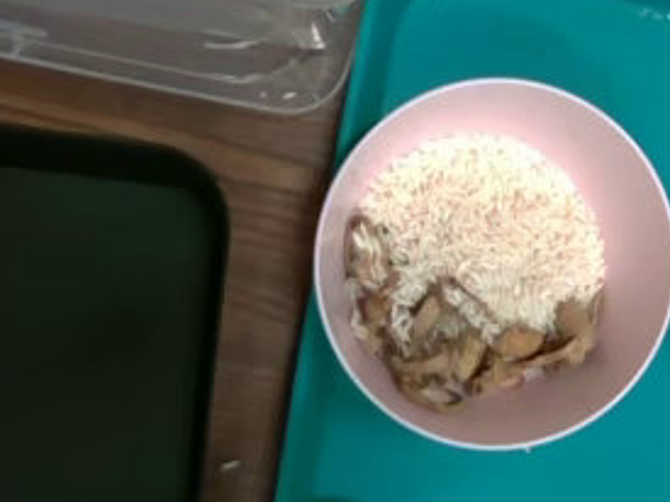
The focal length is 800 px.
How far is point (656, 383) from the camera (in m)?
0.313
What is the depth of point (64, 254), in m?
0.282
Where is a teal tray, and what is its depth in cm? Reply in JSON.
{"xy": [666, 35], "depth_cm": 30.9}
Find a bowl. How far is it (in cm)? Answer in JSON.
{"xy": [525, 110], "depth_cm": 26.8}
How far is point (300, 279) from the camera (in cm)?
29.7
